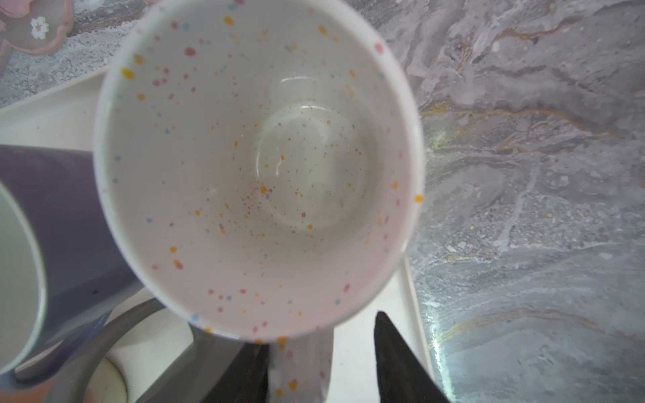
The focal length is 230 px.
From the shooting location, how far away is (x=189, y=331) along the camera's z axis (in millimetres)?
177

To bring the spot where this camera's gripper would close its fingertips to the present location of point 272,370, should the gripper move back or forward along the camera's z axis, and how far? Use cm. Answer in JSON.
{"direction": "back", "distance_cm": 2.4}

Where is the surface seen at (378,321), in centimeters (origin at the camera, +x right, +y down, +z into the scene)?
(2.0, 4.3, 8.4)

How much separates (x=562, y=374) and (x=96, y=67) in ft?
1.248

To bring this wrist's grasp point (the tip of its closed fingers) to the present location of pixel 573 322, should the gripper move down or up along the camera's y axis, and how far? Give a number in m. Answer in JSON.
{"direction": "down", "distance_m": 0.027}

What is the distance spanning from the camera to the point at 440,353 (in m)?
0.160

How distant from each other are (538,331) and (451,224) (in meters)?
0.089

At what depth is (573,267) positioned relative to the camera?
14.4 cm

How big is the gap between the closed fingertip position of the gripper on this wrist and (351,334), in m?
0.082

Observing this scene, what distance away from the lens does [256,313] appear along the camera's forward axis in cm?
6.3

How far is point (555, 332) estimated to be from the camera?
0.150 metres

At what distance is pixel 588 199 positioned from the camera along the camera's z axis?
13.9 cm

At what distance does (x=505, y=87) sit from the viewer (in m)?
0.137

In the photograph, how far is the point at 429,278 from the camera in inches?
6.09

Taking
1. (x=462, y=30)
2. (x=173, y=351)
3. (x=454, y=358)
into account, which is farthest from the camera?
(x=173, y=351)

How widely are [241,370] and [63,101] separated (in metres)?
0.218

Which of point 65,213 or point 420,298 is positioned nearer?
point 65,213

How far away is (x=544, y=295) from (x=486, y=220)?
6.1 centimetres

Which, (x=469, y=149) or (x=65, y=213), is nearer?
(x=65, y=213)

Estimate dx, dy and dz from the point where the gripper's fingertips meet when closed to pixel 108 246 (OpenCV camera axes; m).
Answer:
(-0.096, -0.029, 0.008)

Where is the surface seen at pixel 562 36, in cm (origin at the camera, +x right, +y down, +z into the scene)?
(13.7, -8.7, 13.1)

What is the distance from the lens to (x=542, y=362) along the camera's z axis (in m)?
0.153

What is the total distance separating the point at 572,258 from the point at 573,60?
0.367 feet

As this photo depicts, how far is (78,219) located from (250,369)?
0.303 ft

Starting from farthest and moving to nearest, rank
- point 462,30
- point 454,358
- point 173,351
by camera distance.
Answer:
1. point 173,351
2. point 454,358
3. point 462,30

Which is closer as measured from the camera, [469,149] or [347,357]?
[469,149]

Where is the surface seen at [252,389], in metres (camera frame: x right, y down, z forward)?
(-0.021, 0.052, 0.066)
